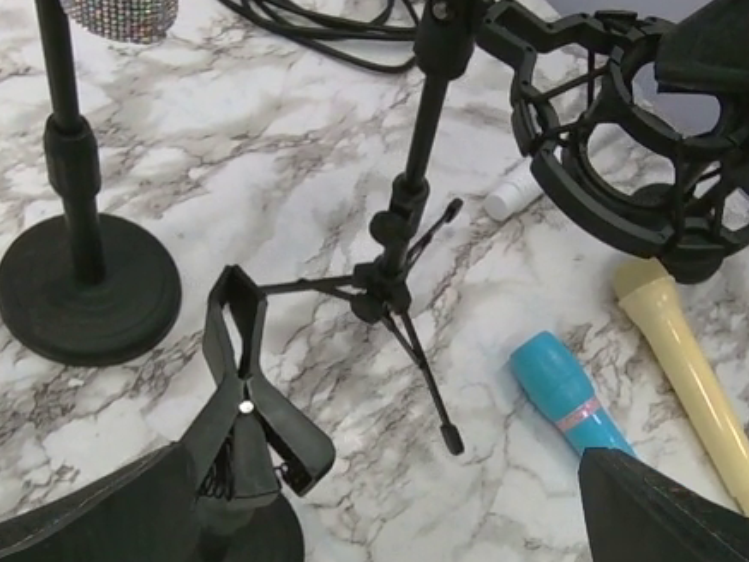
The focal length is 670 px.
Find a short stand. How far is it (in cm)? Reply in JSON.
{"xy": [89, 288], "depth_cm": 42.2}
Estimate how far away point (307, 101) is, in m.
0.57
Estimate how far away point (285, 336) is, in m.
0.47
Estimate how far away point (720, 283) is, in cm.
65.2
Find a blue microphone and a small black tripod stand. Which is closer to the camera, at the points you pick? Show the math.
Blue microphone: pixel (554, 381), depth ≈ 48.8 cm
Small black tripod stand: pixel (458, 4), depth ≈ 23.3 cm
Compare the depths: 23.3 < 48.8
Closer: small black tripod stand
